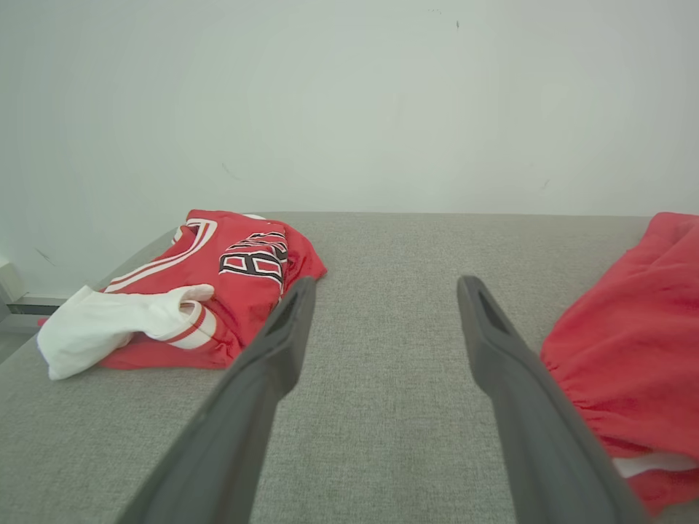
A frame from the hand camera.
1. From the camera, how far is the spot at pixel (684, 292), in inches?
approx. 8.3 in
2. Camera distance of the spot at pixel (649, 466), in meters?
approx. 0.141 m
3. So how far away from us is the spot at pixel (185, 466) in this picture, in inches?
approx. 2.3 in
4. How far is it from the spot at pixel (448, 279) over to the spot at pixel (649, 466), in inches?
approx. 8.1 in
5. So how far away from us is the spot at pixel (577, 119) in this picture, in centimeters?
approx. 58.1 cm
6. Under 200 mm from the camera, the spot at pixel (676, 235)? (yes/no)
no
